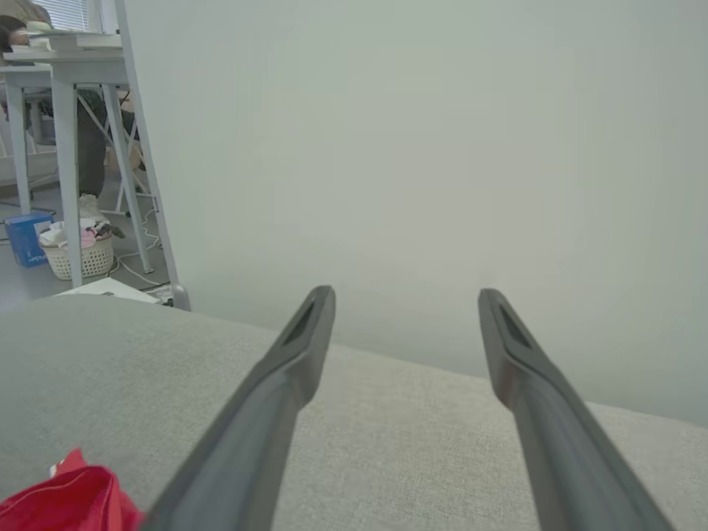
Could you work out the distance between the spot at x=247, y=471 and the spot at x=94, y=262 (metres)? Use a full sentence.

As the crow flies, the spot at x=247, y=471 to the spot at x=94, y=262 is 1.804 m.

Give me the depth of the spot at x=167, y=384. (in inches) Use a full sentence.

The range from the camera to the spot at x=167, y=384 is 16.7 in.

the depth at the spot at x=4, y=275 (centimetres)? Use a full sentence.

The estimated depth of the spot at x=4, y=275 from the camera is 164.4 cm.

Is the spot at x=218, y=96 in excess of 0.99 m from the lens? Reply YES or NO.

NO

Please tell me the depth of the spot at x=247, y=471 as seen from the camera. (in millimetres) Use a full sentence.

From the viewpoint of this photo, the spot at x=247, y=471 is 64 mm away.

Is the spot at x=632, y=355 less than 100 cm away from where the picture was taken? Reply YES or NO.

YES

